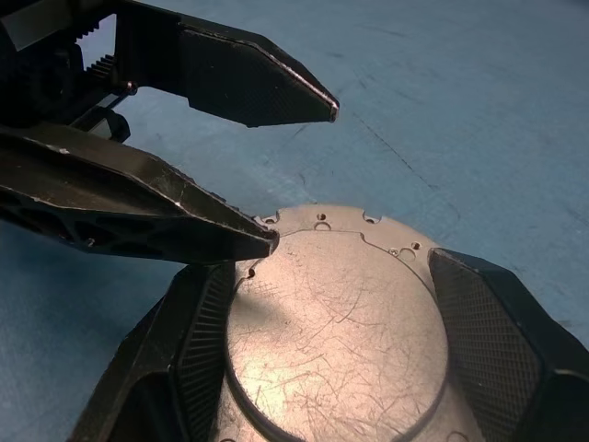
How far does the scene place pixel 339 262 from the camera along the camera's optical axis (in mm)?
101

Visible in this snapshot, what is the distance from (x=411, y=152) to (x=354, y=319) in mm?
135

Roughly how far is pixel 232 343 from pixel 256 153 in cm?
12.8

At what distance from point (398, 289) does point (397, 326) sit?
1.1cm

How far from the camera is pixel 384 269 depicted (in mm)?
100

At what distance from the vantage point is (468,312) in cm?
8.1

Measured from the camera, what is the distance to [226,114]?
0.114 meters

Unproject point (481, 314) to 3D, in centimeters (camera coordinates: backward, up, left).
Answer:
(-7.5, -1.9, -4.0)

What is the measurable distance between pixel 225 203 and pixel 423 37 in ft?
0.936

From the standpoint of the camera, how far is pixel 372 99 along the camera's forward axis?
22.9cm

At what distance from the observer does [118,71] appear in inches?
4.20

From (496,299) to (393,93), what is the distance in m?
0.194

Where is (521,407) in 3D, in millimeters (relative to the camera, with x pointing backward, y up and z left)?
(-62, -32, -40)

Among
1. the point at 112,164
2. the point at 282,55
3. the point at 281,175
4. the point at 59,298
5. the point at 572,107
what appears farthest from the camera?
the point at 572,107

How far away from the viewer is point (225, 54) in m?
0.099

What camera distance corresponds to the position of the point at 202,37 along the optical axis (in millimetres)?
98

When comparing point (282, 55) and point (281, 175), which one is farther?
point (281, 175)

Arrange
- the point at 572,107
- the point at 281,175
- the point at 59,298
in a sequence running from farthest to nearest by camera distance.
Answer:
the point at 572,107
the point at 281,175
the point at 59,298

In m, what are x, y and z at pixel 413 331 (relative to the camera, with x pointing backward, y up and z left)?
(-0.088, -0.027, -0.030)

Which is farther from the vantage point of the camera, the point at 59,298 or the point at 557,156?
the point at 557,156

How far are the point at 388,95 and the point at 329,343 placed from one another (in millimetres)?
192

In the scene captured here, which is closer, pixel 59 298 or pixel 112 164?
pixel 112 164

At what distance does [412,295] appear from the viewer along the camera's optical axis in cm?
9.5
